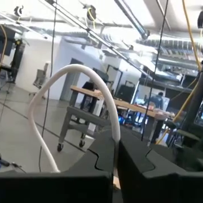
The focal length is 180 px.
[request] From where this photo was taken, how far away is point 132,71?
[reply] Depth: 492.7 cm.
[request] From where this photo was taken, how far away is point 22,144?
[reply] Approximately 252.3 cm.
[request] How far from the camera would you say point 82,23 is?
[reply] 501.0 cm.
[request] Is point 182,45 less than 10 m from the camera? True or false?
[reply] True.
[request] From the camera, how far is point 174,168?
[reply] 6.0 cm from the camera.
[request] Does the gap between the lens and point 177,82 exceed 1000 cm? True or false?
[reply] False.
